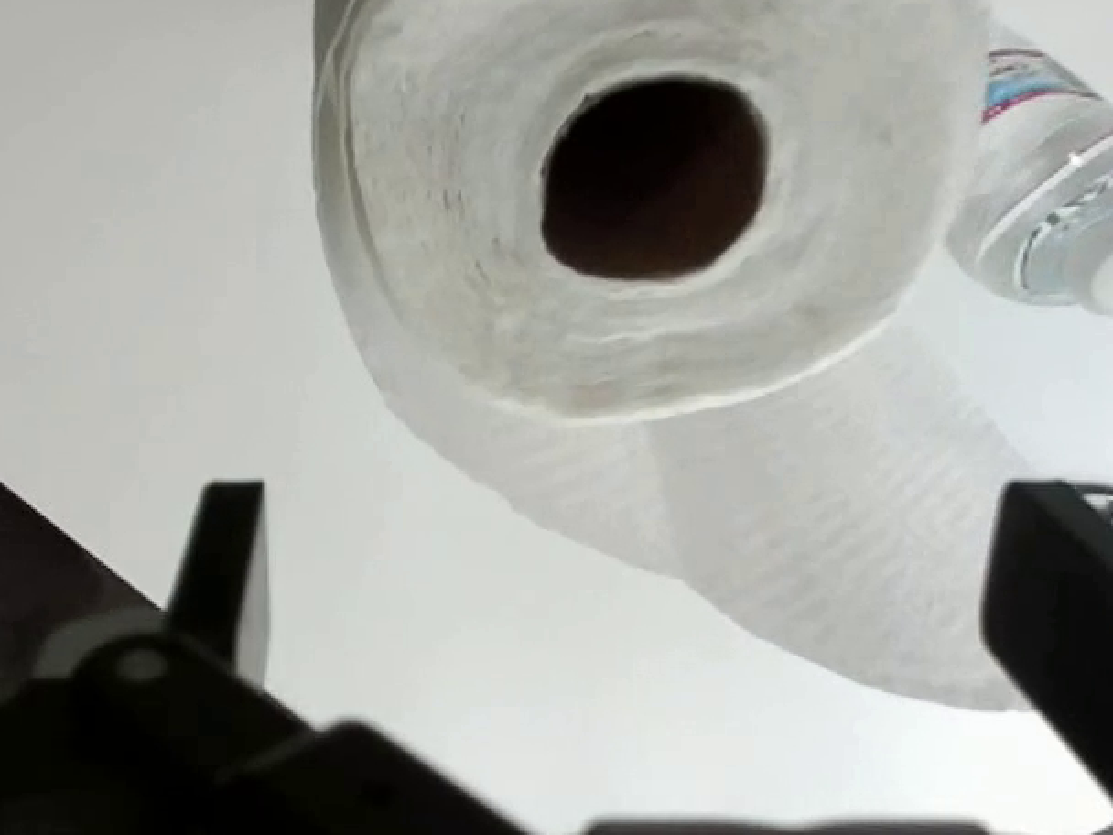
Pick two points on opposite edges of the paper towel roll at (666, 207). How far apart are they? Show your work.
Actual size ~ 12.3 cm
Edge pixels: (319, 207), (950, 207)
Size in the image = 950 - 319 = 631 px
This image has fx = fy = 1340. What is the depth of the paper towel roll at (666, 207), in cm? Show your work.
Distance from the camera = focal length * actual size / size in the image = 1340 * 12.3 / 631 = 26.1 cm
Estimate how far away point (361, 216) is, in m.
0.26
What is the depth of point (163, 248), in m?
0.59
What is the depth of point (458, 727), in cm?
76.4
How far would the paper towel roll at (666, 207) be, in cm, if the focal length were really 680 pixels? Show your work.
Distance from the camera = focal length * actual size / size in the image = 680 * 12.3 / 631 = 13.3 cm
